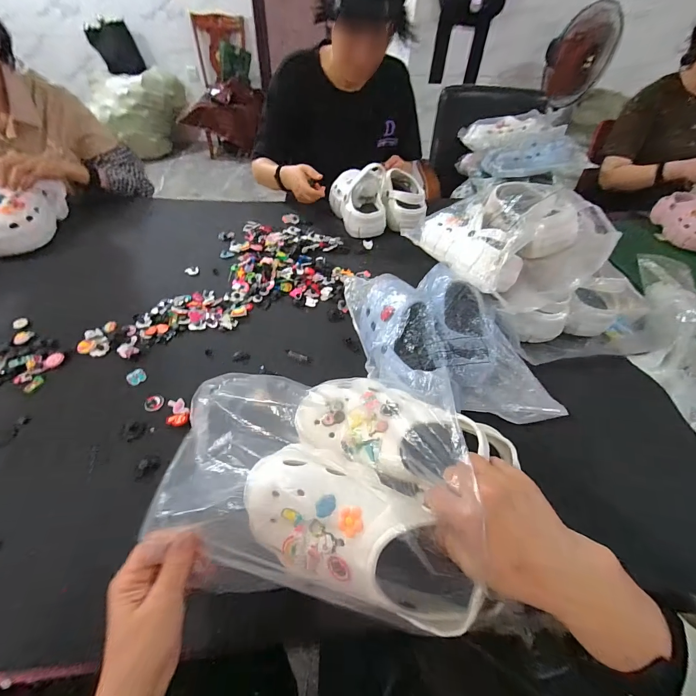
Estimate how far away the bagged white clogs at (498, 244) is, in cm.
60.4
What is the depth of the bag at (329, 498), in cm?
34.5
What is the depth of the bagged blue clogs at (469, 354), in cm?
53.1
